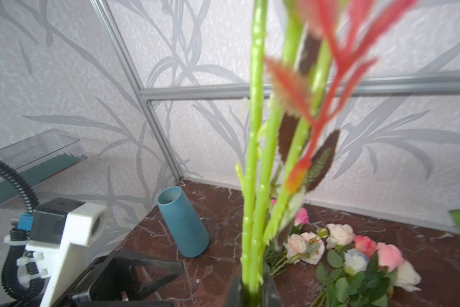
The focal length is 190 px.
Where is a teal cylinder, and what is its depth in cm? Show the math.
Pixel: (187, 229)
Edge pixels: (166, 189), (200, 254)
Size in the image = √((200 - 166)² + (254 - 189)²) = 73 px
True size ≈ 21.9 cm
Depth = focal length · true size / size in the image = 190 · 21.9 / 73 = 57.0 cm
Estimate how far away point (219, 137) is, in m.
0.757
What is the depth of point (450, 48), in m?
0.376
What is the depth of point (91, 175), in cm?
66.9
